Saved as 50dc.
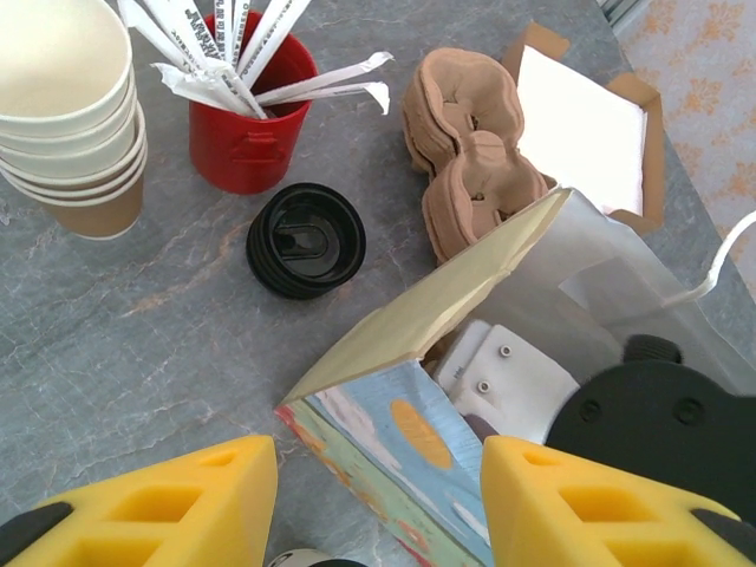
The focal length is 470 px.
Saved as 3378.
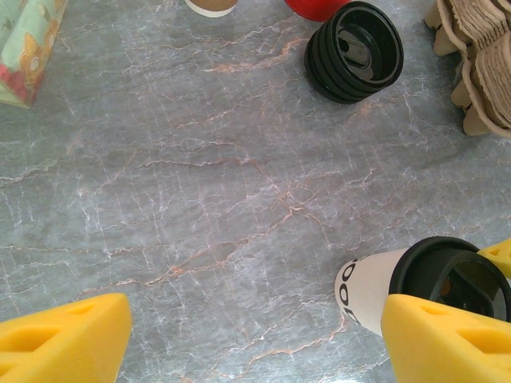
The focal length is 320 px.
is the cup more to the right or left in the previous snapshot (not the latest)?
left
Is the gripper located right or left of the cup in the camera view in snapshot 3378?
left
